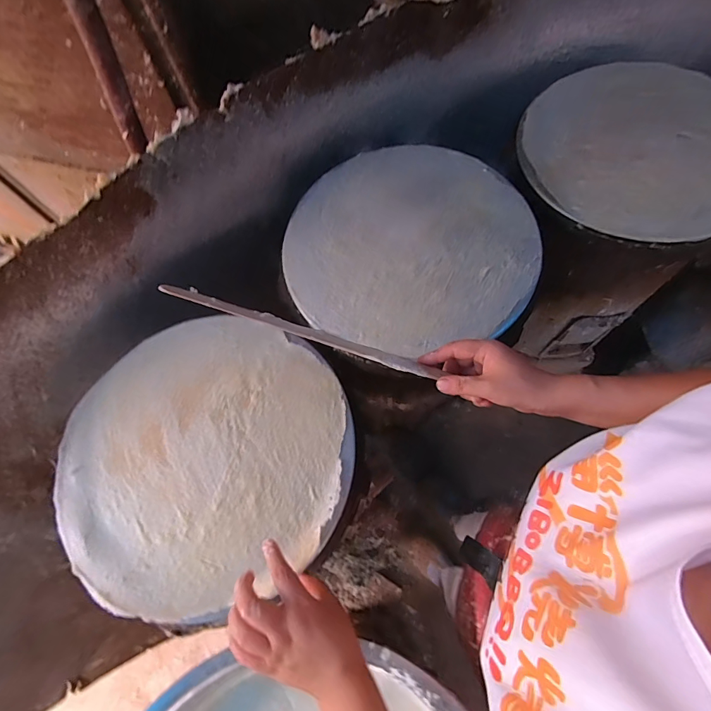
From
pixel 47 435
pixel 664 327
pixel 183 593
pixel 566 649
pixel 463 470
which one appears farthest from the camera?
pixel 463 470

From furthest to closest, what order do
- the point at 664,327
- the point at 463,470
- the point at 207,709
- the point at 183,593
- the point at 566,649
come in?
1. the point at 463,470
2. the point at 664,327
3. the point at 207,709
4. the point at 183,593
5. the point at 566,649

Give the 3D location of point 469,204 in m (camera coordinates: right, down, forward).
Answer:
(0.174, -0.231, 0.601)

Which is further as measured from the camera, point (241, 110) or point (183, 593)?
point (241, 110)

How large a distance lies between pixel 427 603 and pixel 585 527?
3.655 feet

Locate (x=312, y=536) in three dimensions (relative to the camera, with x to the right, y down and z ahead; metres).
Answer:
(-0.050, 0.210, 0.457)

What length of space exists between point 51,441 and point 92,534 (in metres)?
0.328

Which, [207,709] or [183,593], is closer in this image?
[183,593]

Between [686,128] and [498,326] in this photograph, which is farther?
[686,128]

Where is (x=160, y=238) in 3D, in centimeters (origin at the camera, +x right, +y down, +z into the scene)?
(-32.2, -19.4, 65.1)

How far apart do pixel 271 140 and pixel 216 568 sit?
63.9 cm

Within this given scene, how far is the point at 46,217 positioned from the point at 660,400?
165.2 centimetres

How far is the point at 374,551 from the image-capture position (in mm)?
967

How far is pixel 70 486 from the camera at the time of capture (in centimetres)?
50.0

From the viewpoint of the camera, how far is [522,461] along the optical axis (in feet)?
3.976

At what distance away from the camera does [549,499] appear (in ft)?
1.000

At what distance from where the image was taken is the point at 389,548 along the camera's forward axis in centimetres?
123.1

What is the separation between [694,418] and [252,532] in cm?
43.2

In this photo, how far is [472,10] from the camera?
0.665 meters

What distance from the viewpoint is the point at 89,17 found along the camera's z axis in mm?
521

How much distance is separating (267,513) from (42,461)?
1.680ft

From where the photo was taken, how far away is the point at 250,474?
0.484 meters

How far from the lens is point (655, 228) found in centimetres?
57.6
